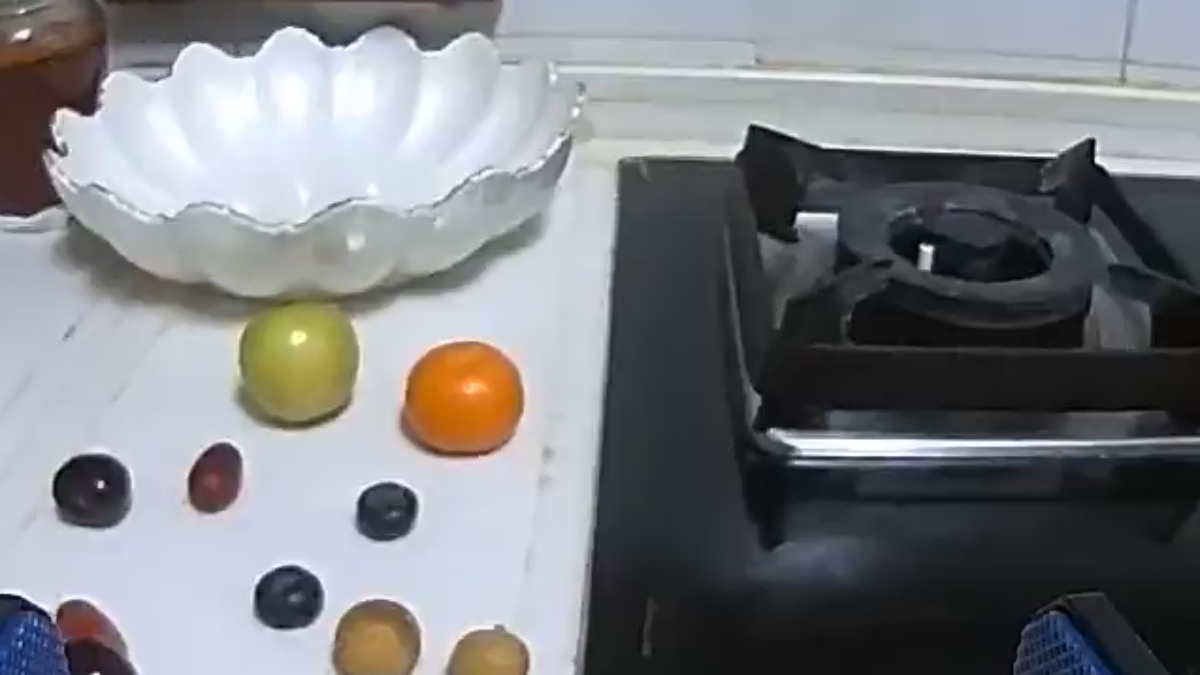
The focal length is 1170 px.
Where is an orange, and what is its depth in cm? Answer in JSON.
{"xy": [466, 391], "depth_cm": 42.8}
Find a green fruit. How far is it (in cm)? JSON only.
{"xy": [298, 357], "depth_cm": 43.9}
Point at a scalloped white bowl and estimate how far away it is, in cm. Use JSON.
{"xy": [289, 170], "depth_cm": 67.8}
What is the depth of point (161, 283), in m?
0.567
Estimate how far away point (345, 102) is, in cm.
71.2
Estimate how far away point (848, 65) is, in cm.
71.6
